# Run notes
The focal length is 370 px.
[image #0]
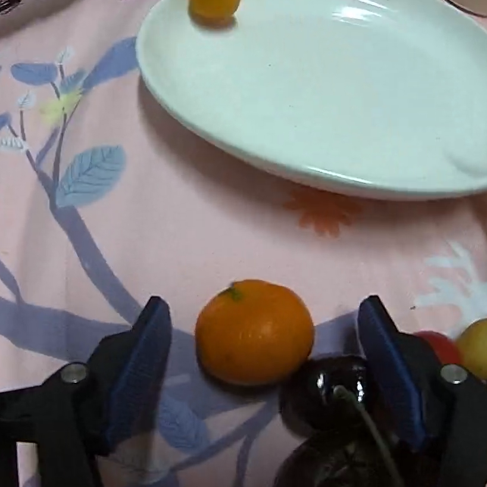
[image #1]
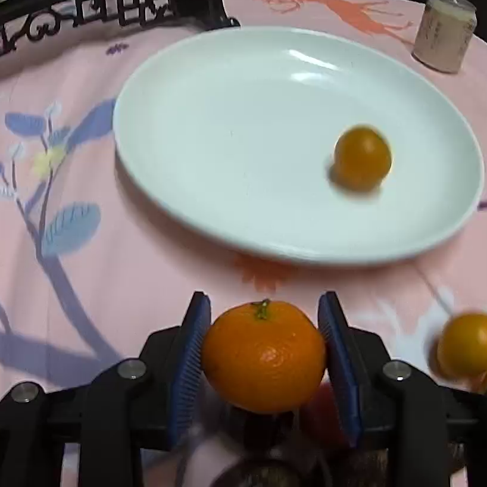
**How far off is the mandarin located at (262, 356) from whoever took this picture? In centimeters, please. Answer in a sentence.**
Seen from the camera, the mandarin located at (262, 356) lies at a depth of 9.6 cm.

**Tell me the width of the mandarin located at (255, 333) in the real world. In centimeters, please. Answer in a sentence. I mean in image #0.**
Edge to edge, the mandarin located at (255, 333) spans 3.8 cm.

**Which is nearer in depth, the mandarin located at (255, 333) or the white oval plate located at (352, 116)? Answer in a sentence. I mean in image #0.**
Weighing the mandarin located at (255, 333) against the white oval plate located at (352, 116) for camera distance, the nearer is the mandarin.

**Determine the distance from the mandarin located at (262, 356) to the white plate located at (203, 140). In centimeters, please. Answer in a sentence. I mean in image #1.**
As the crow flies, the mandarin located at (262, 356) to the white plate located at (203, 140) is 18.0 cm.

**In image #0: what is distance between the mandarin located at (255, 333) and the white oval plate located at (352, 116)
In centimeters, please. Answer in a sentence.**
The real-world distance between the mandarin located at (255, 333) and the white oval plate located at (352, 116) is approximately 13.8 cm.

